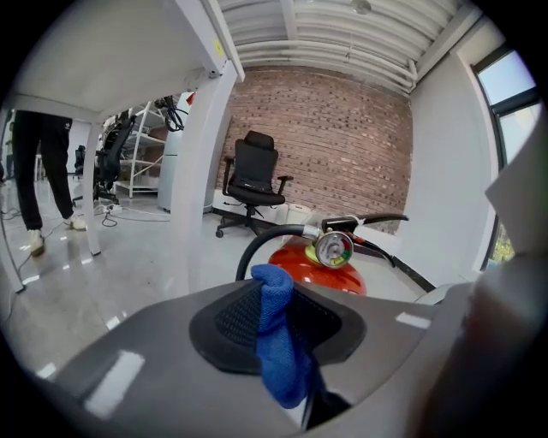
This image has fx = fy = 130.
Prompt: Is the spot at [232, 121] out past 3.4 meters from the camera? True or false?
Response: False

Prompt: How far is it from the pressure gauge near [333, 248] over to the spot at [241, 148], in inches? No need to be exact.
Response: About 59 inches

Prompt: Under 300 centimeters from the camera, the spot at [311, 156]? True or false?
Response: True

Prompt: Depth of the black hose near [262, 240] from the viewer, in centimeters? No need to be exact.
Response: About 16 centimeters

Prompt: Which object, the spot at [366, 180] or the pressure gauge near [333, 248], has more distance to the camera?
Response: The spot at [366, 180]

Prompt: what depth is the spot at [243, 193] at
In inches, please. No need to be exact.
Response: About 39 inches

